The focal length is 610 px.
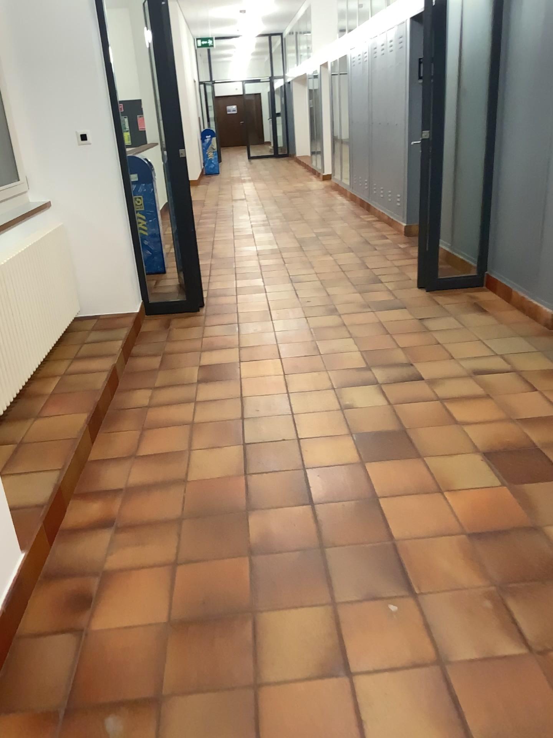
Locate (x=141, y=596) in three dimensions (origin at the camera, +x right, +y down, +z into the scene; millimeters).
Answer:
(-419, 736, 1920)

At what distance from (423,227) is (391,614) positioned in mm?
3492

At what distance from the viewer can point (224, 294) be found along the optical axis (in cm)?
496

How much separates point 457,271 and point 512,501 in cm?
309

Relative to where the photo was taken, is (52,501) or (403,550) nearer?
(403,550)

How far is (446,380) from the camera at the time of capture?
10.6 feet

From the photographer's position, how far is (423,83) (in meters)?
4.36

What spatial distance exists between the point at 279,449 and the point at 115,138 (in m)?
2.53

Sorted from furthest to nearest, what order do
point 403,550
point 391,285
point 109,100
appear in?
point 391,285, point 109,100, point 403,550

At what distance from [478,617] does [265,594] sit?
0.63 metres

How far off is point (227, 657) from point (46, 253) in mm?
2608

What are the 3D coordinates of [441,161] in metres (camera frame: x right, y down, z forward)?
(1.22, -1.47, 4.54)

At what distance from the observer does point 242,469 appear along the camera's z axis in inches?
101

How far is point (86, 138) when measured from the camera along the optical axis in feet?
13.0

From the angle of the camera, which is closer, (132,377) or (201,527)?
(201,527)

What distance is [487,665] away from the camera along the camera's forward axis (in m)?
1.60

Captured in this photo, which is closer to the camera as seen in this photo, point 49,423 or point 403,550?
point 403,550

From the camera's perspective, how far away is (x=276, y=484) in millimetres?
2449

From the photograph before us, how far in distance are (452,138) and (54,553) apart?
4.06 meters

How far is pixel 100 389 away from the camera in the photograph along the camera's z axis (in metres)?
3.24

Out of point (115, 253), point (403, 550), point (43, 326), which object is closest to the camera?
point (403, 550)

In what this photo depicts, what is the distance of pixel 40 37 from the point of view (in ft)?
12.2

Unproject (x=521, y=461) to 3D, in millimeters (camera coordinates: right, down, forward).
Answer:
(989, 403, 2471)
